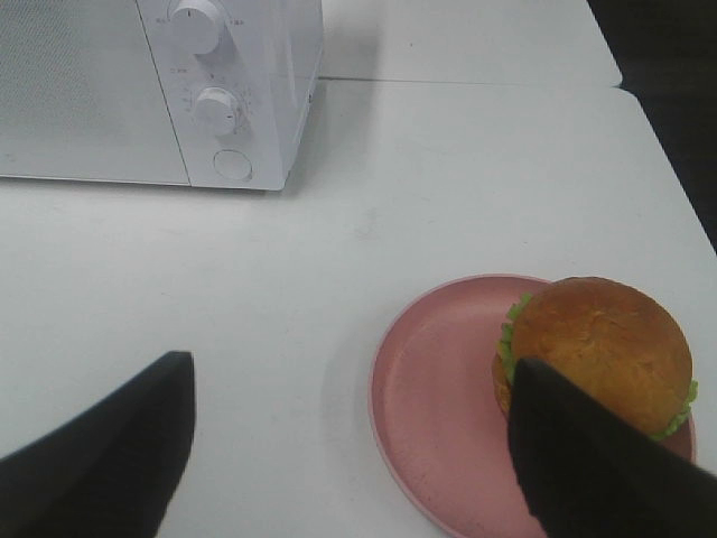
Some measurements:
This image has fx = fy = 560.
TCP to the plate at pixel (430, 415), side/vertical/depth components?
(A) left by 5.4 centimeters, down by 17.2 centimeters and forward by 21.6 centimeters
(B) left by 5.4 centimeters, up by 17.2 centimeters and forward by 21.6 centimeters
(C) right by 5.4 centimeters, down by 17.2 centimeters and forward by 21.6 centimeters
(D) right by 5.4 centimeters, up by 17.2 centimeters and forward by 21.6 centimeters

C

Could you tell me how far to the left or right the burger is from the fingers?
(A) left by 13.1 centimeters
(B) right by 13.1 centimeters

B

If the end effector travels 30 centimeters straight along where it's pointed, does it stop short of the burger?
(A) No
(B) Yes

A

